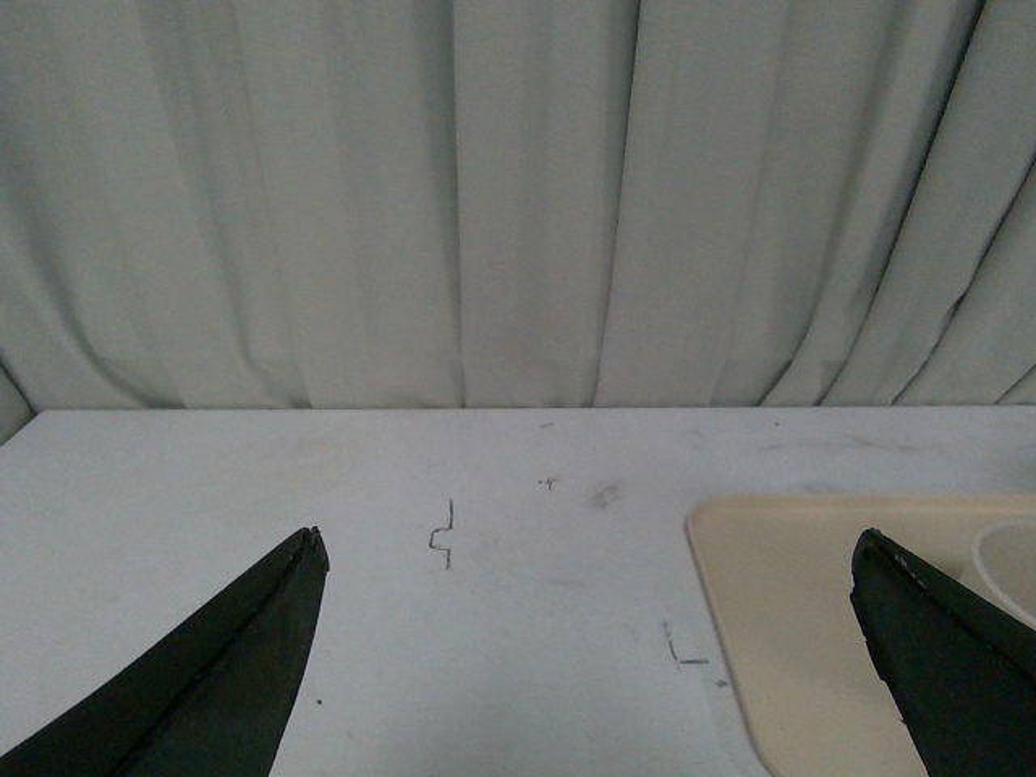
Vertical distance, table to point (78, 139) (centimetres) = 25.2
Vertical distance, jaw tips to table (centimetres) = 25.6
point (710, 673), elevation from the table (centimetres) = 0.0
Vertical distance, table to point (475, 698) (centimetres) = 0.0
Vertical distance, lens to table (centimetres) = 32.6
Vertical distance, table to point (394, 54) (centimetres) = 30.5
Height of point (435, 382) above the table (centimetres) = 3.7
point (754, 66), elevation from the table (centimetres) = 29.9
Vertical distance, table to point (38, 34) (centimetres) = 31.7
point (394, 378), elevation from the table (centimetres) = 4.2
